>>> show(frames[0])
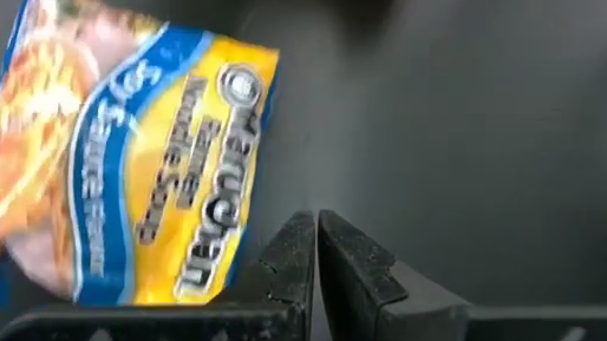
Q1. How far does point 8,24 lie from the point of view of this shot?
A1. approximately 7.2 inches

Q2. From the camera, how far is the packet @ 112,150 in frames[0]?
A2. approximately 5.5 inches

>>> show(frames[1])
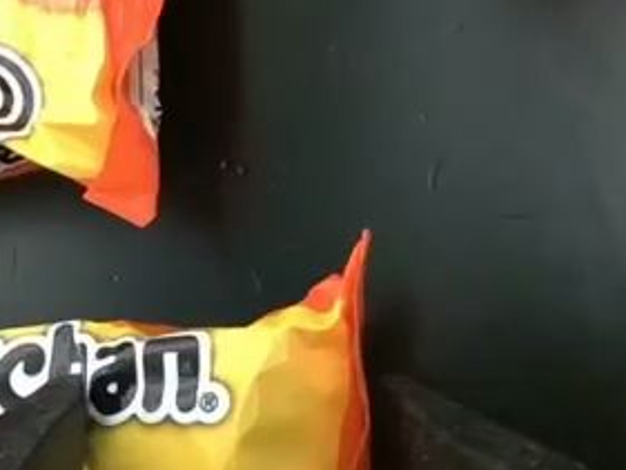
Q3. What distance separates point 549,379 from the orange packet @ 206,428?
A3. approximately 2.2 inches

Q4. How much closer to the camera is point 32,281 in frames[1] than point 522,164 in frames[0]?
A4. 2.5 inches

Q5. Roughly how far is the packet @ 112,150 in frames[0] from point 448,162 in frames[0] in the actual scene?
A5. approximately 6.3 inches

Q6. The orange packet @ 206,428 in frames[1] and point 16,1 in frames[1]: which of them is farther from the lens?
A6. point 16,1 in frames[1]

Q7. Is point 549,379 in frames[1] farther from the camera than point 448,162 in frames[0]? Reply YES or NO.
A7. NO

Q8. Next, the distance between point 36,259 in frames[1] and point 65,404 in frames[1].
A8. approximately 2.7 inches

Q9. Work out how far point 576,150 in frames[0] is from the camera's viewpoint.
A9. approximately 8.7 inches

